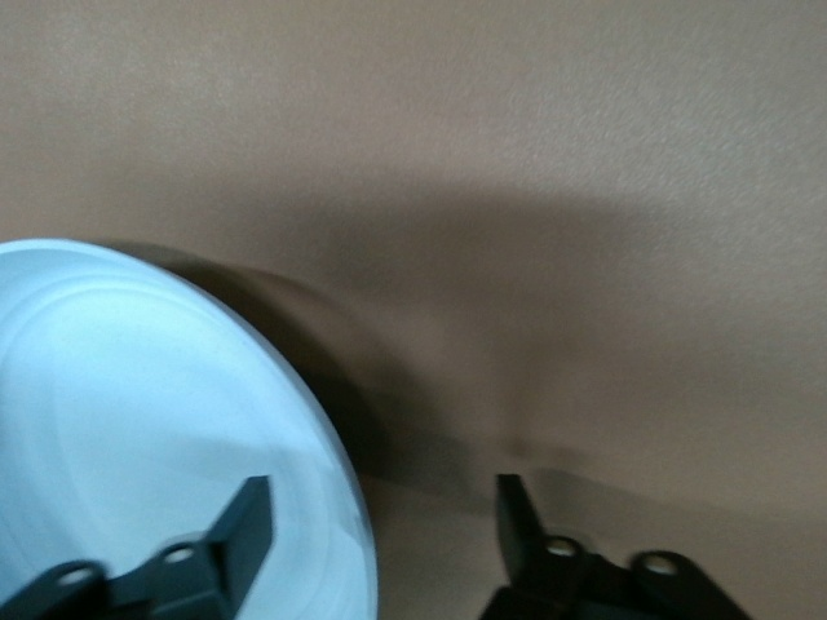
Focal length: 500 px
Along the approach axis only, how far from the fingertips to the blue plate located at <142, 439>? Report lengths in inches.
Around 1.3 inches.
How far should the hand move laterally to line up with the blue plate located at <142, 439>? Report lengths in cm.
Left: 9.6 centimetres.
